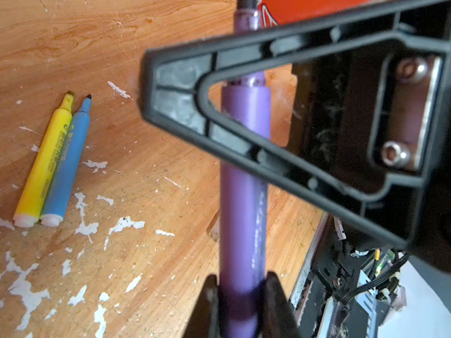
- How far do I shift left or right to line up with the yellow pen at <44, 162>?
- 6.1 in to the left.
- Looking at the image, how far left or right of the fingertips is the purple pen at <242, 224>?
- 0.1 in to the right.
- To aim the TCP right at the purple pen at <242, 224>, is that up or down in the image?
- Up.
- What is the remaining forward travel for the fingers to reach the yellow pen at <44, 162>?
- 5.1 in.
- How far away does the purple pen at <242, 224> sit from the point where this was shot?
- 3.1 in.
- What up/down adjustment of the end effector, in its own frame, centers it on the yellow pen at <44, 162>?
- 1.2 in down.
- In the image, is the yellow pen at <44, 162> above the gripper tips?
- Yes.
